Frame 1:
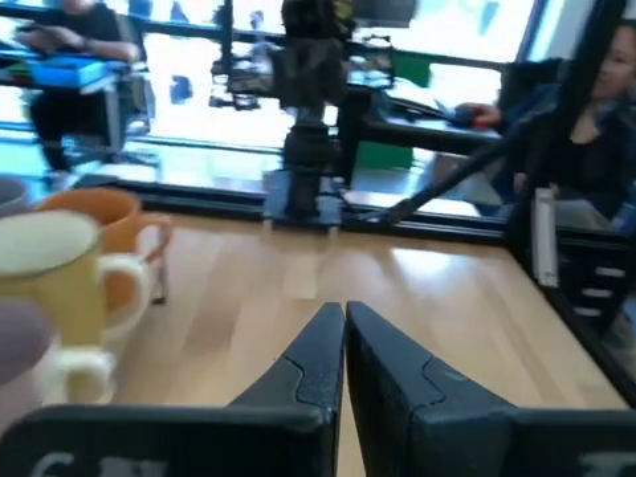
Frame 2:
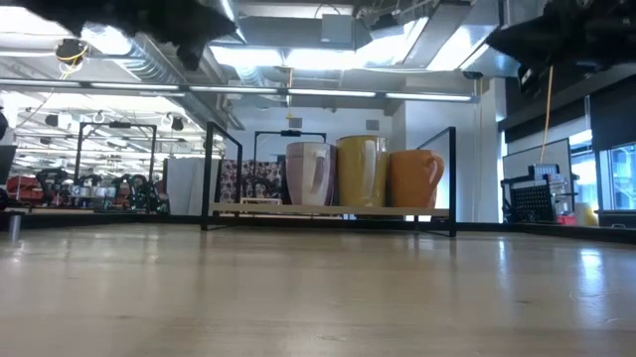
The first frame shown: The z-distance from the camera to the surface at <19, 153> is 2.54 m.
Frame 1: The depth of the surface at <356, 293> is 0.57 m.
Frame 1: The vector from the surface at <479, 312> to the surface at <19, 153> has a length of 2.91 m.
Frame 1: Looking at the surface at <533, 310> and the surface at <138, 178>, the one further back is the surface at <138, 178>.
